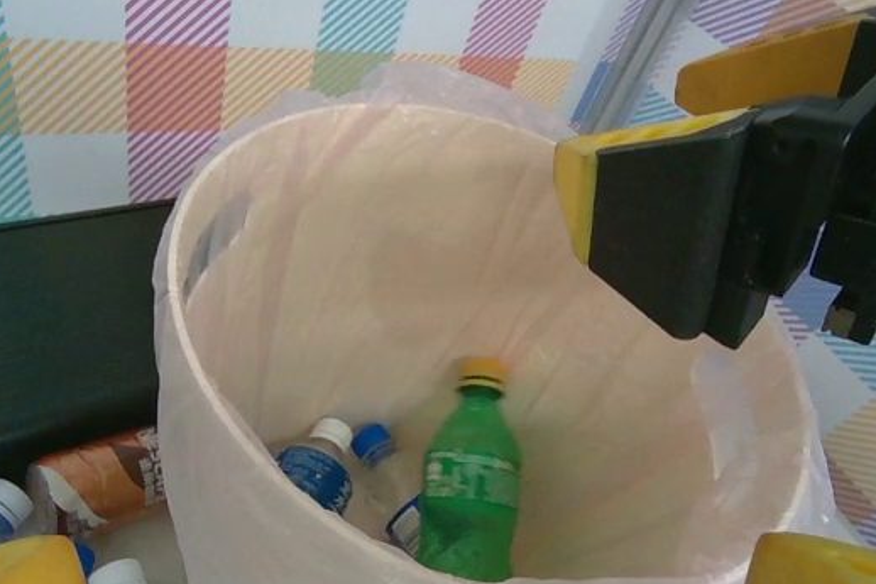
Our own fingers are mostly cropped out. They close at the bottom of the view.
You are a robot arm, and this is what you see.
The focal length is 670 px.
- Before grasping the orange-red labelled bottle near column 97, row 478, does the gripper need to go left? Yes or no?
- Yes
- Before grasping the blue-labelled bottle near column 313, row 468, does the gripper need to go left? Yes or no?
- Yes
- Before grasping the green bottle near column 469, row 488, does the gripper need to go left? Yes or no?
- No
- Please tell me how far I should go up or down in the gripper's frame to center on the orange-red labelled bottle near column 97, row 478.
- Down: 19.3 centimeters
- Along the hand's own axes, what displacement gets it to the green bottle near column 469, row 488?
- Right: 3.7 centimeters, then down: 19.4 centimeters, then forward: 24.7 centimeters
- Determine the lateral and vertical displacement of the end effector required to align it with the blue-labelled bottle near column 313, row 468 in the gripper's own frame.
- Left: 6.4 centimeters, then down: 21.4 centimeters
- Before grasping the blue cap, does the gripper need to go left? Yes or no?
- Yes
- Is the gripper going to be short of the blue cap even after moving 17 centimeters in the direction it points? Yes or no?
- Yes
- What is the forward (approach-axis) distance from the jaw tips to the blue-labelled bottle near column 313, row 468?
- Approximately 29.2 centimeters
